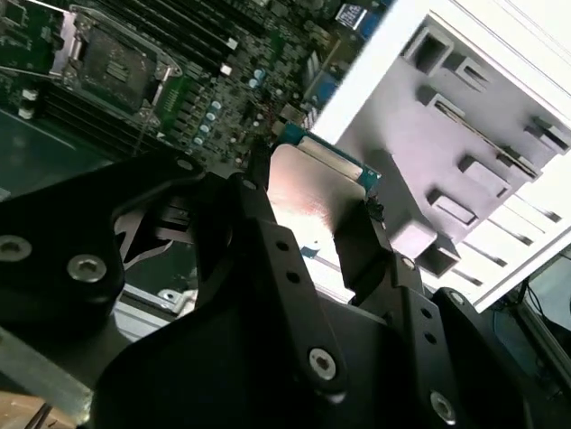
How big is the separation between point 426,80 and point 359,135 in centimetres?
7.8

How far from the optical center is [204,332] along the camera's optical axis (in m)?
0.07

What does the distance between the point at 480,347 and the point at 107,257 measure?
3.62 inches

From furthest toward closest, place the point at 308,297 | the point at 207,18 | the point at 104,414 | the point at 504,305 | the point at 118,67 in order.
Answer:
the point at 504,305
the point at 118,67
the point at 207,18
the point at 308,297
the point at 104,414

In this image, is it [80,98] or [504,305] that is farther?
[504,305]

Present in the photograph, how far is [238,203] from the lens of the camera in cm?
9.9

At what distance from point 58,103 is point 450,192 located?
0.41m

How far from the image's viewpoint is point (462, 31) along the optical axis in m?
0.32

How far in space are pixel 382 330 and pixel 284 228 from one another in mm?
35

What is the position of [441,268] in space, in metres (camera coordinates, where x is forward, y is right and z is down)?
(0.409, 0.178, 0.062)

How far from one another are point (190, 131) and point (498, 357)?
1.061 ft

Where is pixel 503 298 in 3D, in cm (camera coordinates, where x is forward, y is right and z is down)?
(119.5, 73.2, 28.2)

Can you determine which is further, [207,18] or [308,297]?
[207,18]

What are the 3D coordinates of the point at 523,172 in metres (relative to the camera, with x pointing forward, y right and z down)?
(0.354, 0.237, -0.041)

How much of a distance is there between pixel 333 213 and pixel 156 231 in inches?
2.97

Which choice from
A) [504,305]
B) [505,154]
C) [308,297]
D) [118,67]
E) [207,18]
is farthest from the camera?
[504,305]

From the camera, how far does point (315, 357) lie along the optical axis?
0.06 metres

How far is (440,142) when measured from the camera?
0.36 meters

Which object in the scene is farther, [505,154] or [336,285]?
[336,285]

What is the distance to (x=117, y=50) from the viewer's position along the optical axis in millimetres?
313

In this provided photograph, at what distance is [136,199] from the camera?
86 millimetres

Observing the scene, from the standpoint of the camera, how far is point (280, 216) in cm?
15.2

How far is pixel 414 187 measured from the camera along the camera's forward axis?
0.39m
